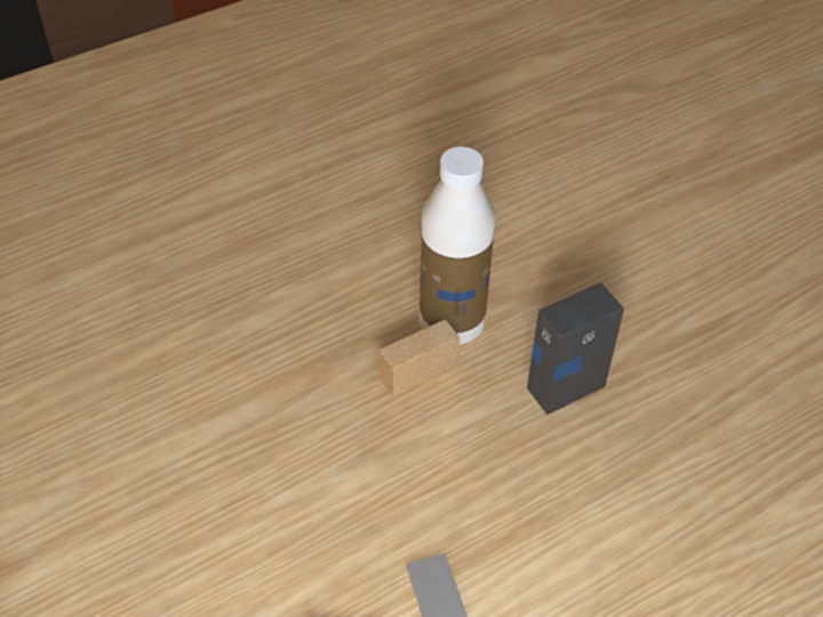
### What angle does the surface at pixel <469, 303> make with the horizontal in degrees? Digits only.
90

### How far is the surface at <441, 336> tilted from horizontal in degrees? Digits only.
1

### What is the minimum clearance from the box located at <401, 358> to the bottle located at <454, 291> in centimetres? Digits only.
0.5

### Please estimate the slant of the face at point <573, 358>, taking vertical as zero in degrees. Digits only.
0

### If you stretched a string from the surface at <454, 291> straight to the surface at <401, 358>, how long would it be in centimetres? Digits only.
6.5

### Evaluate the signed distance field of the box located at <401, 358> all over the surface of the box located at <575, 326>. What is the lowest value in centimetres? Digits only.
5.8

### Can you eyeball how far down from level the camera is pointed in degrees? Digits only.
50

